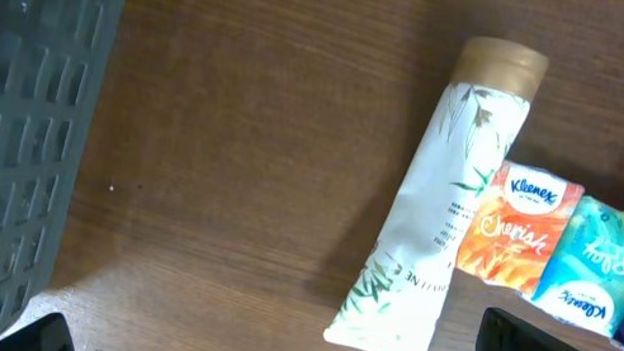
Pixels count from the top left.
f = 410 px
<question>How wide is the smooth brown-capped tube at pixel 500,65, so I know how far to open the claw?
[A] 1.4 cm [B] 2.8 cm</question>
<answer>B</answer>
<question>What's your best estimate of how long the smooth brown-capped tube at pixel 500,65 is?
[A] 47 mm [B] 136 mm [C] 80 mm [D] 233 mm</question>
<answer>A</answer>
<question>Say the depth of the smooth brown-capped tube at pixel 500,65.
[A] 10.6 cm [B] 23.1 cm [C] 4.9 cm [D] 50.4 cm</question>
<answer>B</answer>
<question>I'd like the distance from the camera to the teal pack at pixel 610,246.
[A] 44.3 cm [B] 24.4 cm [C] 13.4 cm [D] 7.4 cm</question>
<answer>B</answer>
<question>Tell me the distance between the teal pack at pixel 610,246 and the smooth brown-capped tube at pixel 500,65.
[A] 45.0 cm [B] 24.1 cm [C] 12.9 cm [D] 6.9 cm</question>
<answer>C</answer>
